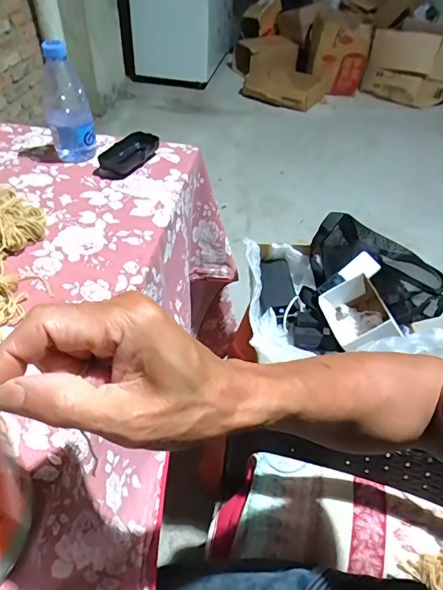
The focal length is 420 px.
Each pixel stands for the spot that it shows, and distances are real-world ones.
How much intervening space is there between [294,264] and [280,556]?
525 millimetres

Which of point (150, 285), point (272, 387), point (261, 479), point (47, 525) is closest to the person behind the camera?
point (272, 387)

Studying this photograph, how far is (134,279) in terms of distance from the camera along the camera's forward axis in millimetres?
480

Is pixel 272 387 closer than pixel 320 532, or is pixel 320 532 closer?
pixel 272 387

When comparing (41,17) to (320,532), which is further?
(41,17)

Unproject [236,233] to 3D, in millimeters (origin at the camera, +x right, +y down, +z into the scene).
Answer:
(69, -280, 1906)

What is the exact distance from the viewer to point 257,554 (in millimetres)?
554

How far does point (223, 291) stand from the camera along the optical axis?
990mm

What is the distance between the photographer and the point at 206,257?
83.8cm

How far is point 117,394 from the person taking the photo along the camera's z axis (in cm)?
20.3

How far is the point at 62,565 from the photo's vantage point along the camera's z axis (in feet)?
1.138

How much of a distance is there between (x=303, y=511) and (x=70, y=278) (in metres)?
0.425

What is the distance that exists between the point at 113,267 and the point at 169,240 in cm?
11.6

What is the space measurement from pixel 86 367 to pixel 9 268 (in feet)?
1.096

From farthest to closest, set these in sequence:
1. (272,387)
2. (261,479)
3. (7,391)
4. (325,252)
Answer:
(325,252) → (261,479) → (272,387) → (7,391)

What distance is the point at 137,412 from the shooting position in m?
0.199

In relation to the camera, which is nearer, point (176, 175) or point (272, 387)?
point (272, 387)

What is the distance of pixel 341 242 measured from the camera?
84.7 centimetres

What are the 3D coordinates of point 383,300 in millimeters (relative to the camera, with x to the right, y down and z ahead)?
(294, 10, 759)

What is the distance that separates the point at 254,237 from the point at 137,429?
1.722 m

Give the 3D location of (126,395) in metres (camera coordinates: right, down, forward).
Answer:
(-0.046, 0.049, 0.204)

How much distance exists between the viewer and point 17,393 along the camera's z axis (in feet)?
0.635

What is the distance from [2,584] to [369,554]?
1.441ft
